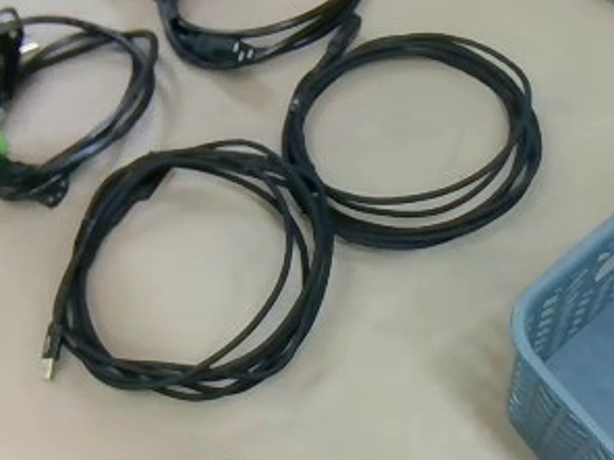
distance camera pixel [21, 336]
Tell me briefly.
=> Maybe 0.456 meters.
Estimate the camera's range to pixel [478, 218]. Tell me briefly.
=> Roughly 0.446 meters.
Camera distance of pixel [426, 135]? Tell me briefly.
=> Close to 0.489 meters.
Give an estimate of the distance between pixel [469, 127] and pixel [21, 336]. Tell me briefly.
=> They're about 0.323 meters apart.
How much distance lies between pixel [283, 272] and pixel [426, 135], point to point? Tell me briefly.
=> 0.139 meters or so.
